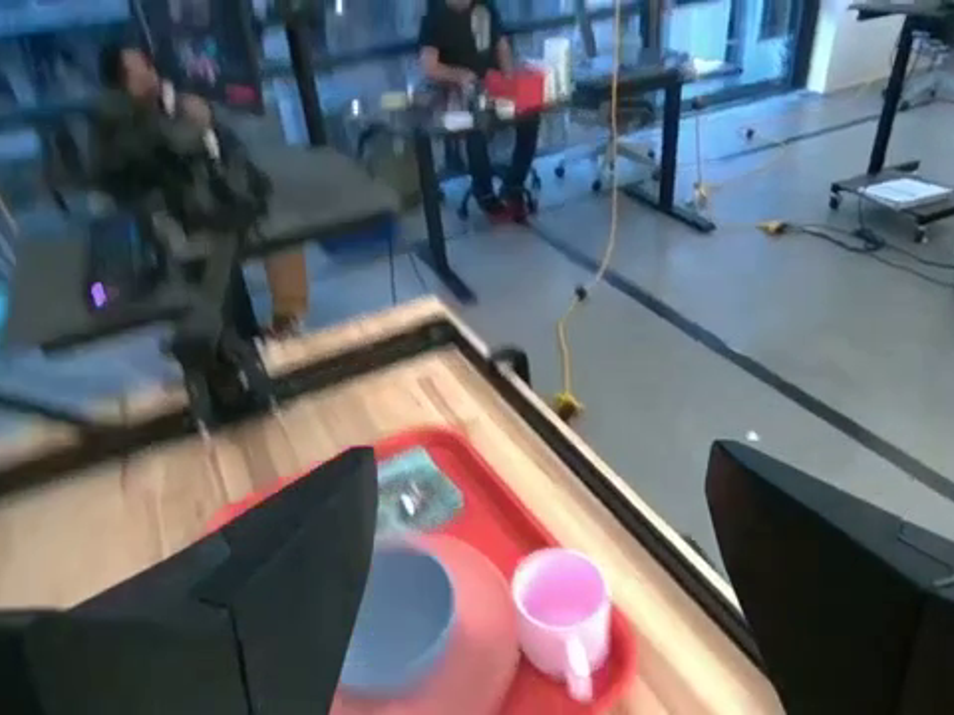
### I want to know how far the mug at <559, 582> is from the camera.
62 cm

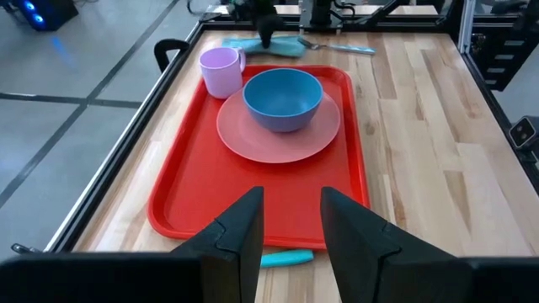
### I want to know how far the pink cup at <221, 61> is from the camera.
61 cm

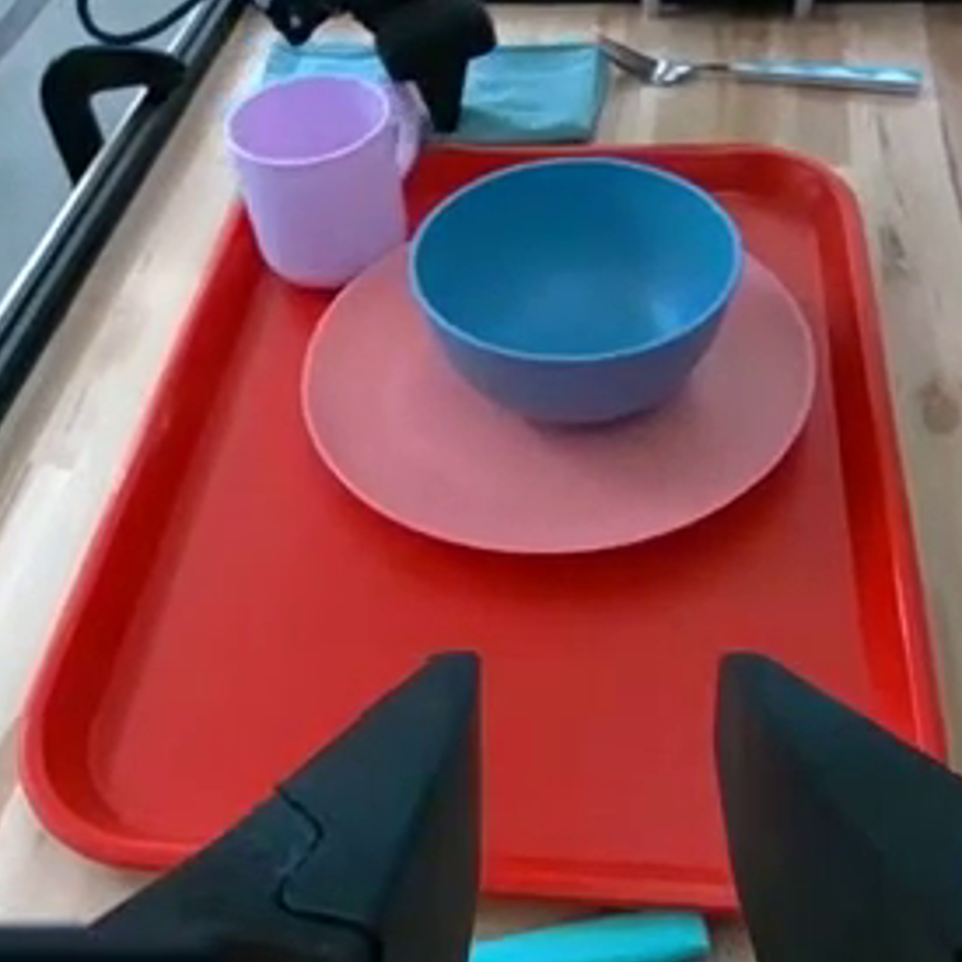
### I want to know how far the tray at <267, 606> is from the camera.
49 cm

